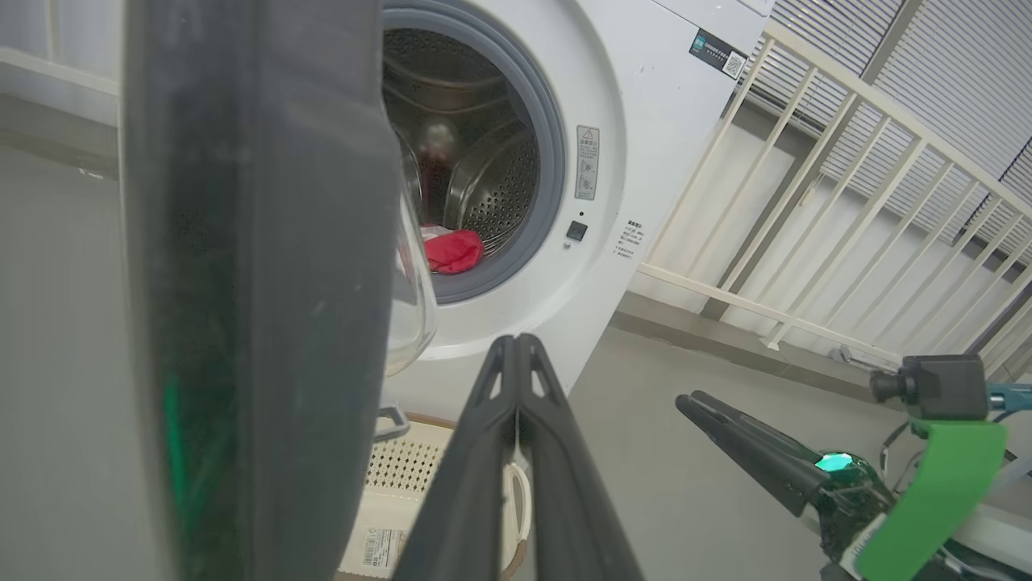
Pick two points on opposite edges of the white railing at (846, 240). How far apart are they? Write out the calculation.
Actual size ≈ 78.8 cm
Edge pixels: (796, 329), (917, 119)
Size in the image = √((917 - 796)² + (329 - 119)²) = 242 px
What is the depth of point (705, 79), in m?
0.404
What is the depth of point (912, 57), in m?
1.194
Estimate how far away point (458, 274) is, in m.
0.544
